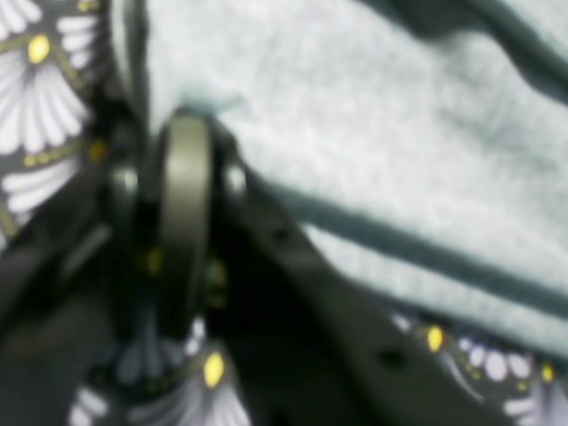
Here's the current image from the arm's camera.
**Question:** Looking at this photo, is the spot at pixel column 210, row 367 or the spot at pixel column 480, row 202 farther from where the picture was taken?
**Answer:** spot at pixel column 480, row 202

**Question:** Is the spot at pixel column 213, row 408 less than 17 cm away from where the picture was taken?
**Answer:** Yes.

**Question:** From the camera's point of view, which is nearer: the spot at pixel column 137, row 105 or the spot at pixel column 271, row 423?
**Answer:** spot at pixel column 271, row 423

**Question:** How far is the spot at pixel column 370, row 205 from the spot at pixel column 480, row 202, in centimeters? Digits only.
**Answer:** 3.9

